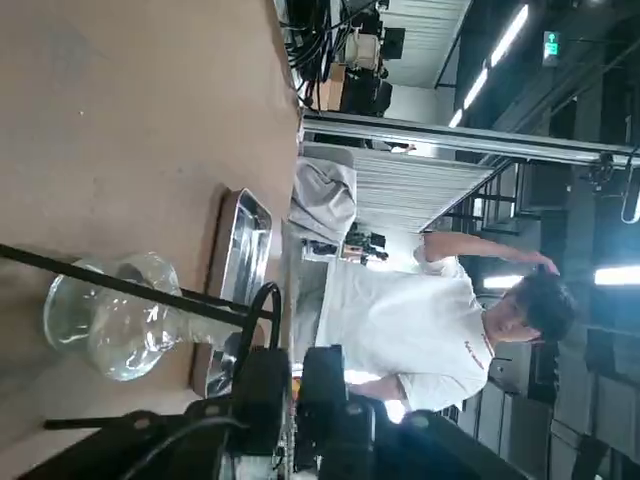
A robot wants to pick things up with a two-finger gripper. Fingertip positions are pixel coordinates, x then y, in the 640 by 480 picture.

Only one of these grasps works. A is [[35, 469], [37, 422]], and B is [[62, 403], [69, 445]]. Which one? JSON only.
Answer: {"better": "B", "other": "misses"}

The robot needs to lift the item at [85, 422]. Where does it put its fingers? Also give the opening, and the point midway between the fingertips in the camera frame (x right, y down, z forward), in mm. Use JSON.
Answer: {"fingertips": [[69, 402], [69, 440]], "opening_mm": 27, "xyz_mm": [-161, 113, 243]}

